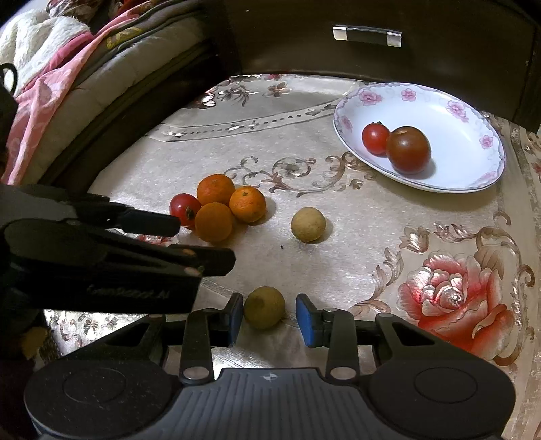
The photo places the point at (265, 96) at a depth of 32.5 cm.
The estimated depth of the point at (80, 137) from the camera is 24.2 cm.
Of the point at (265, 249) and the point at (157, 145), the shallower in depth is the point at (265, 249).
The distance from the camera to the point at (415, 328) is 7.3 cm.
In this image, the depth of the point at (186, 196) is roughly 21.2 cm.
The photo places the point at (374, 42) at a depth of 22.3 cm.
